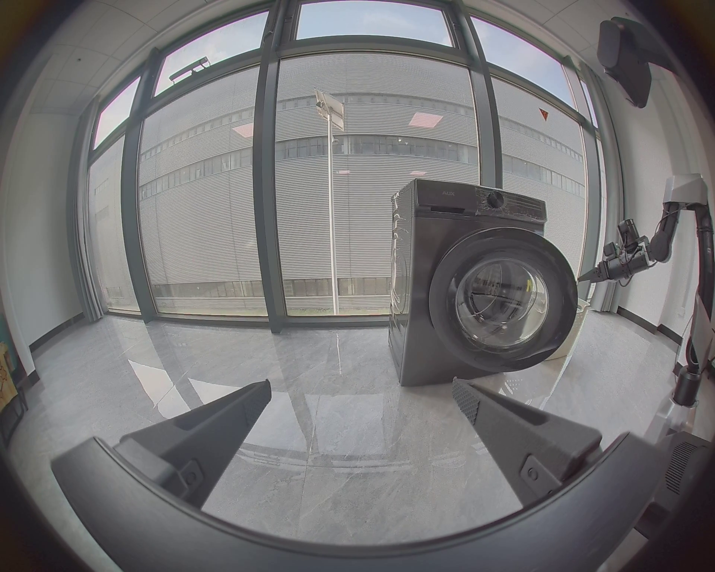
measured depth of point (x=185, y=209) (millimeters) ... 1113
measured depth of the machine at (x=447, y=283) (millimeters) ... 611
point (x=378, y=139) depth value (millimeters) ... 1036
